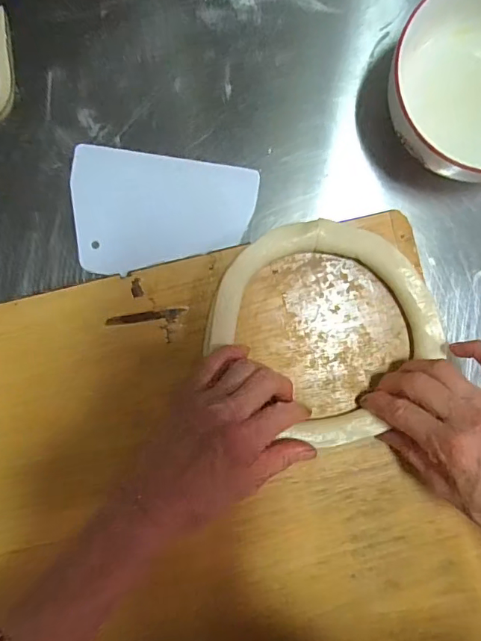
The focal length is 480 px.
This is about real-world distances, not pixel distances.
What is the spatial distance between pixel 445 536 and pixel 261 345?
208 millimetres

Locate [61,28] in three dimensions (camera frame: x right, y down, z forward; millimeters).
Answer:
(-150, -244, 400)

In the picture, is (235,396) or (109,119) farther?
(109,119)

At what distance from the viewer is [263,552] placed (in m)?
0.378

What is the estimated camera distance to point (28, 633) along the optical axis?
10.28 inches

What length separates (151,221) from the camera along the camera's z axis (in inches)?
15.43

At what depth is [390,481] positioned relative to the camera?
375 millimetres

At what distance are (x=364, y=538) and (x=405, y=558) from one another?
38 millimetres

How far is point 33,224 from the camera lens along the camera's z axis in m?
0.393

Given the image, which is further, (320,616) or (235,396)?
(320,616)

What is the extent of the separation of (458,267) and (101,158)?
307 mm

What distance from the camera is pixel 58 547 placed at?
288 millimetres

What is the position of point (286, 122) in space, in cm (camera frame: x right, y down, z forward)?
(3.7, -16.2, 38.9)

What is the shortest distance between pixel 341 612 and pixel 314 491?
9.8cm

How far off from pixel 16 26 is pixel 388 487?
489 millimetres

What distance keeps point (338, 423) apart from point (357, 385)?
1.34 inches

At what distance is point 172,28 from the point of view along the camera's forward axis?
394mm

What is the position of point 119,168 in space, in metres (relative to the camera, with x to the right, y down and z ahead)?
(-0.100, -0.125, 0.392)

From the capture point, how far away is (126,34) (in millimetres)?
395

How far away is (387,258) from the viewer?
36.7 centimetres
